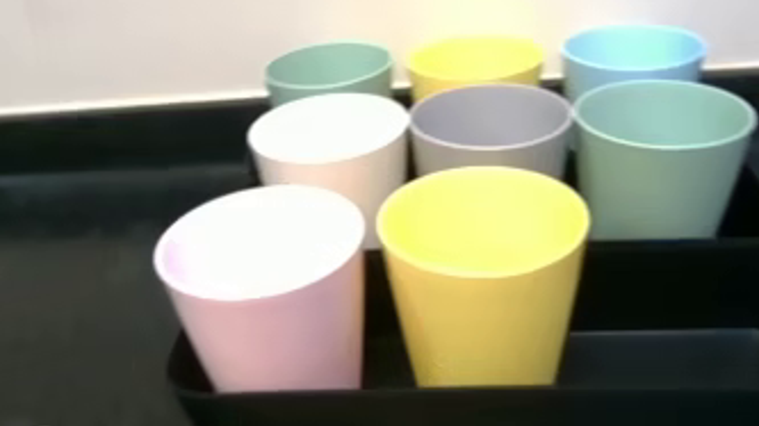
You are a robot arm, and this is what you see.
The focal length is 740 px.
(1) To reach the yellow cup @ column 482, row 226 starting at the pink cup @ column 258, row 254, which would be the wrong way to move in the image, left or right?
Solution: left
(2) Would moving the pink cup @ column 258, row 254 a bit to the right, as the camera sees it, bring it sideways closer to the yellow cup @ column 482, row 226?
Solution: yes
